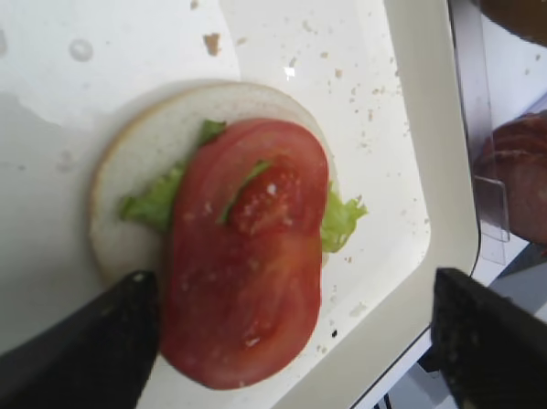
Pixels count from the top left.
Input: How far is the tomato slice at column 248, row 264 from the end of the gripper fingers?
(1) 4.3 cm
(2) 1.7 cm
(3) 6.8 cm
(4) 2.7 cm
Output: 4
